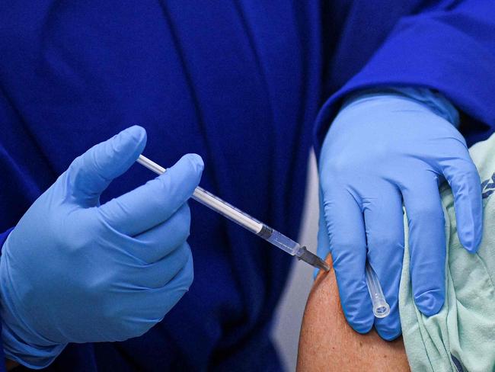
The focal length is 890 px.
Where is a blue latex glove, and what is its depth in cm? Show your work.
Location: (378, 191)
Edges: (382, 335), (405, 91)
Size in pixels = sqrt((405 - 382)^2 + (335 - 91)^2) = 245 px
Physical size ≈ 14.5 cm
Distance = focal length * physical size / size in pixels = 890 * 14.5 / 245 = 52.7 cm
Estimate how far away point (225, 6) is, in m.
0.564
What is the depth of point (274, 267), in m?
0.608
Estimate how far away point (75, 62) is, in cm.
53.0
